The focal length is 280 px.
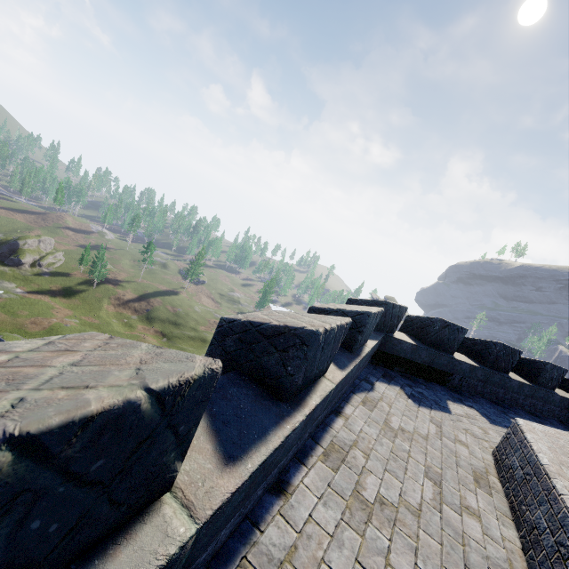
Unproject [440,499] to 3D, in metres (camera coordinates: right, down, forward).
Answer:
(2.40, 3.30, 4.37)

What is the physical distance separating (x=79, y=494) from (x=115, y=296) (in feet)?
249

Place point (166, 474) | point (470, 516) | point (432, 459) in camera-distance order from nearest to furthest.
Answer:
point (166, 474) → point (470, 516) → point (432, 459)

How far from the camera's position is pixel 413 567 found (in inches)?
123

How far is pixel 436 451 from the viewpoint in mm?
5598

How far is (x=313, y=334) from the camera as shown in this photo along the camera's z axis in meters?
2.96

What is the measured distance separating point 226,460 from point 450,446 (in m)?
5.88

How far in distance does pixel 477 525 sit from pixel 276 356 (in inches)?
162

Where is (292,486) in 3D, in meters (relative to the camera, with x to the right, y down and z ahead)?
(0.10, 2.46, 3.46)

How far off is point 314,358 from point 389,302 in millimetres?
5573

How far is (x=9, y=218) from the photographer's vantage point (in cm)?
7825

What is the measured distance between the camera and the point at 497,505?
4.78 metres

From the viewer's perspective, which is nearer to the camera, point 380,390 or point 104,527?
point 104,527

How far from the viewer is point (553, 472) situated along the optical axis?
4395 millimetres

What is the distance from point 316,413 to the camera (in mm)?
3674

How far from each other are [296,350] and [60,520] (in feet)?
7.20

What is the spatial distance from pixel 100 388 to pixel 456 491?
582 centimetres

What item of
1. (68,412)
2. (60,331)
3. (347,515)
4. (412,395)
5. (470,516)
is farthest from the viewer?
(60,331)

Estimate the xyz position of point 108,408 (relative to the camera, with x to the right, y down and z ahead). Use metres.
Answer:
(-0.65, 0.46, 1.05)

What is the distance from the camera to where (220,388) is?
2904mm

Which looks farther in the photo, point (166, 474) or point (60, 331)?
point (60, 331)

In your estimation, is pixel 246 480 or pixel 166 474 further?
pixel 246 480

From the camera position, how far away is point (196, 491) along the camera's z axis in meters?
1.83
